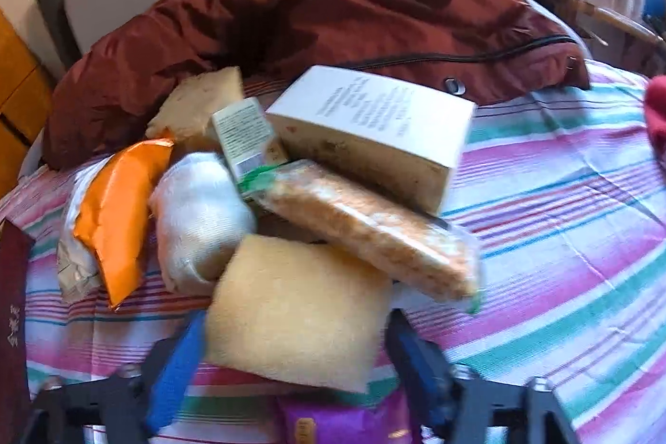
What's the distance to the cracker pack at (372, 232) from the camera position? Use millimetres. Around 102 mm
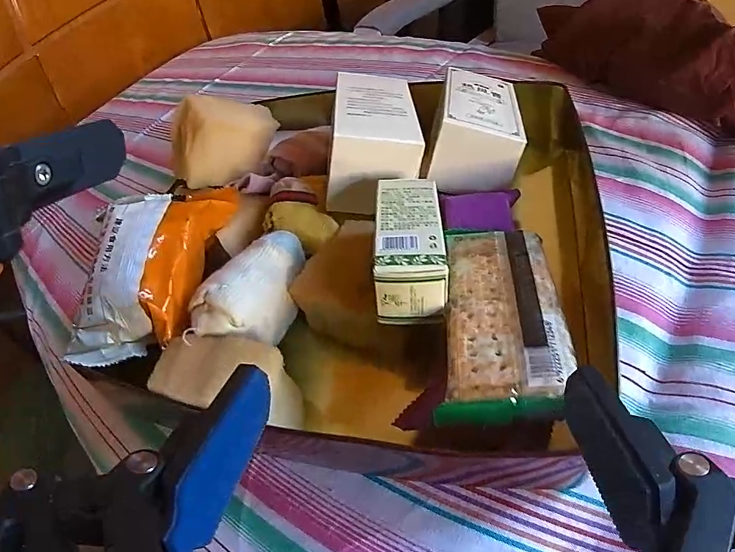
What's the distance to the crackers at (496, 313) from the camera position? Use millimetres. Around 181 mm
